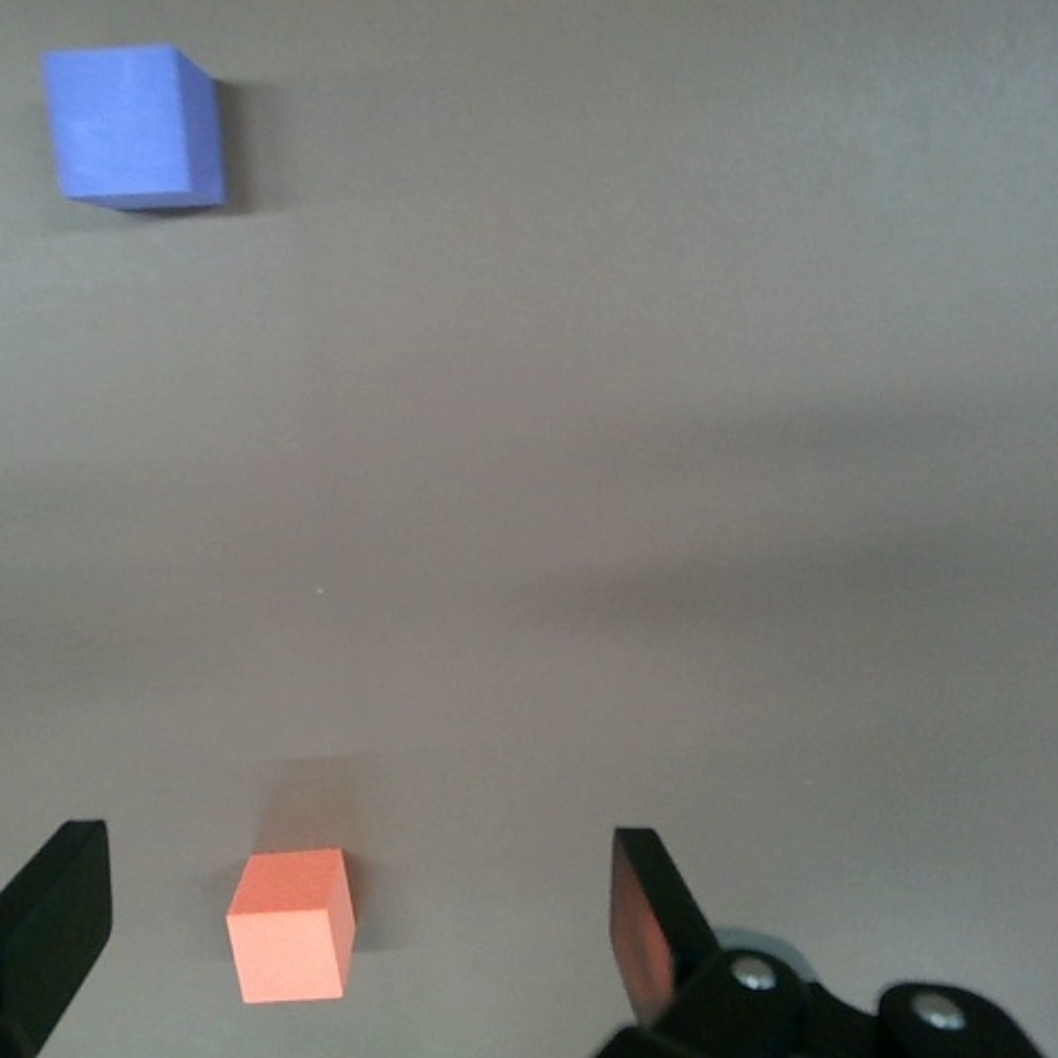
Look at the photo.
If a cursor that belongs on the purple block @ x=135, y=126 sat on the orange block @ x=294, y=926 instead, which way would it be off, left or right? right
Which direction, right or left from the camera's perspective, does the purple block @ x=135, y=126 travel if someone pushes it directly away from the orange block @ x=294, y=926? left
